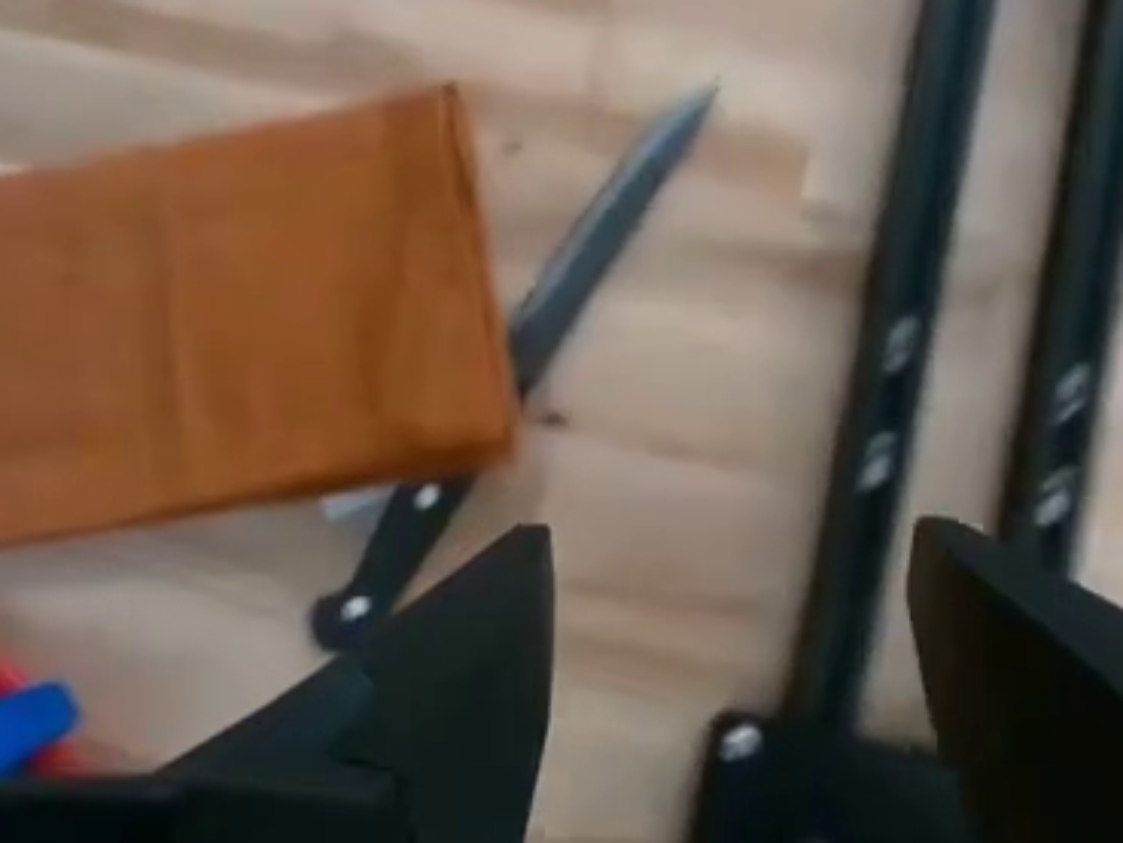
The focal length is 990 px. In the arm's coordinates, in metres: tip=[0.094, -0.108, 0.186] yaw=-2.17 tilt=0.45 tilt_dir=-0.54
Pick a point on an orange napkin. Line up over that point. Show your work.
Orange napkin: pixel (132, 327)
Spot straight below the gripper: (689, 508)
Gap right in the picture: about -0.173 m
Gap up in the picture: about 0.056 m
Picture right, in the arm's axes = (cos(yaw), sin(yaw)) = (cos(-2.17), sin(-2.17)) = (-0.564, -0.826)
Picture up, in the arm's axes = (-sin(yaw), cos(yaw)) = (0.826, -0.564)
Move = gap right * picture right + gap up * picture up = -0.173 * (-0.564, -0.826) + 0.056 * (0.826, -0.564) = (0.144, 0.111) m
New position = tip + move = (0.094, -0.108) + (0.144, 0.111) = (0.238, 0.003) m
Length of the move = sqrt(0.144^2 + 0.111^2) = 0.182 m
Lined up before moving (within 0.02 m)? 0.182 >= 0.02, so no
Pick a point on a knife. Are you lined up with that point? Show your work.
Knife: pixel (528, 363)
Spot straight below the gripper: (689, 508)
Gap right in the picture: about -0.050 m
Gap up in the picture: about 0.045 m
Picture right, in the arm's axes = (cos(yaw), sin(yaw)) = (cos(-2.17), sin(-2.17)) = (-0.564, -0.826)
Picture up, in the arm's axes = (-sin(yaw), cos(yaw)) = (0.826, -0.564)
Move = gap right * picture right + gap up * picture up = -0.050 * (-0.564, -0.826) + 0.045 * (0.826, -0.564) = (0.065, 0.016) m
New position = tip + move = (0.094, -0.108) + (0.065, 0.016) = (0.159, -0.092) m
Length of the move = sqrt(0.065^2 + 0.016^2) = 0.067 m
Lined up (within 0.02 m)? 0.067 >= 0.02, so no
